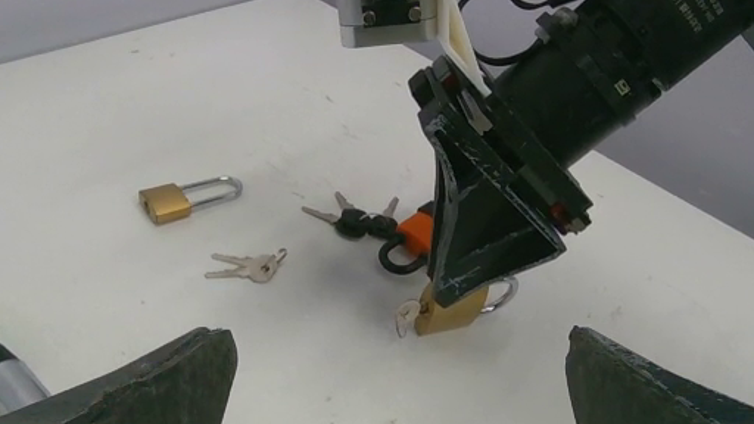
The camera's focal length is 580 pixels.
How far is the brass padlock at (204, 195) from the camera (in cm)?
42.9
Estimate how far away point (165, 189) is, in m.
0.414
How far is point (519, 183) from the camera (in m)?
0.269
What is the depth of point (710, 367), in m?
0.418
